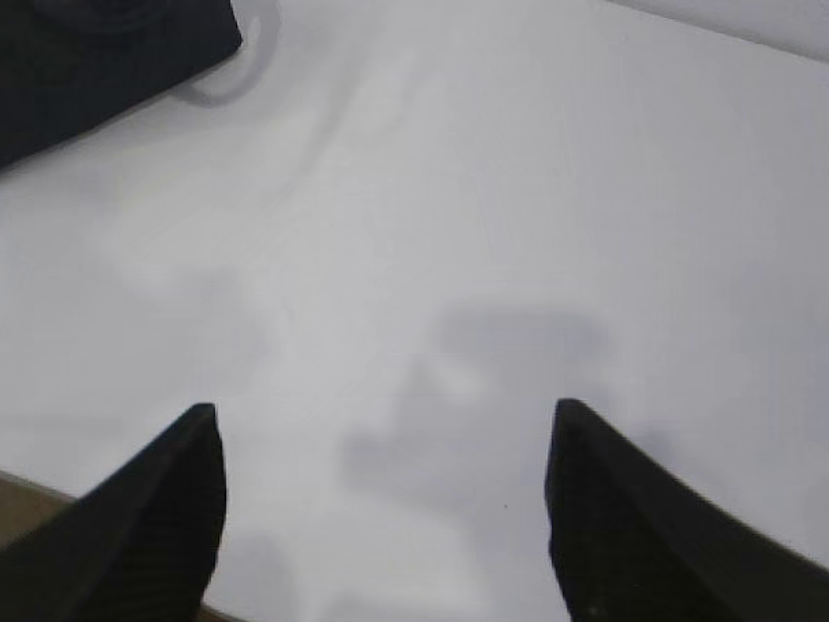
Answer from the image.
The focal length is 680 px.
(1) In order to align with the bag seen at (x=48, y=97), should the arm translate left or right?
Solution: Left for the bag seen at (x=48, y=97).
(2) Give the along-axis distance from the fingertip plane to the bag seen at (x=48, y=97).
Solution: Around 341 millimetres to go.
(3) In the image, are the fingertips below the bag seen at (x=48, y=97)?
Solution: Yes.
